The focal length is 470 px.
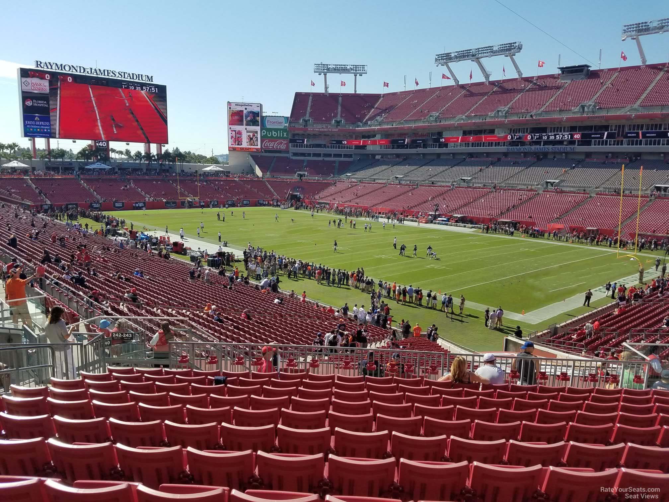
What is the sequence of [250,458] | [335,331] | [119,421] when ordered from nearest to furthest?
[250,458] → [119,421] → [335,331]

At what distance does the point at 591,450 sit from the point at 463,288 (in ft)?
79.9

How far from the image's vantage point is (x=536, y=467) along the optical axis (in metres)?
4.14

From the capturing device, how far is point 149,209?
70.1m

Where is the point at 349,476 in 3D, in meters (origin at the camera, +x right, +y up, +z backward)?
(0.14, -2.05, -4.26)

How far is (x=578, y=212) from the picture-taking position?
171 feet

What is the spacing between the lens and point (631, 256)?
3738cm

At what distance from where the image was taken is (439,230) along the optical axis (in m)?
52.5

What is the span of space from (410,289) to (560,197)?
39861 mm

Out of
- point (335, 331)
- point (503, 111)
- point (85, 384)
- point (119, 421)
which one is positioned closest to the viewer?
point (119, 421)

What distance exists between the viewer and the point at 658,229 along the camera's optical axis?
45.0 metres

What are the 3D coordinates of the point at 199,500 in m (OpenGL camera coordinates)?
(-0.96, -1.77, -3.32)

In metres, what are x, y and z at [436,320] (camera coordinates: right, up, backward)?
(5.09, -3.47, -23.34)

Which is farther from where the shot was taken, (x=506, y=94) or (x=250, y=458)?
(x=506, y=94)

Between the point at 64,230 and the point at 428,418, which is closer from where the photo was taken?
the point at 428,418

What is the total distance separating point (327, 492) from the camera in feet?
14.3

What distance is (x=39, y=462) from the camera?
430 cm

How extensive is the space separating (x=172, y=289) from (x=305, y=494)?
1972cm

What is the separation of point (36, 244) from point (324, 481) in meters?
28.9

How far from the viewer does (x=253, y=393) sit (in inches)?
272

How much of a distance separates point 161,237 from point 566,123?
57.7 m

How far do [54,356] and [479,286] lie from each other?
82.0ft

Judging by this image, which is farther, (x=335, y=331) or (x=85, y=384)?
(x=335, y=331)
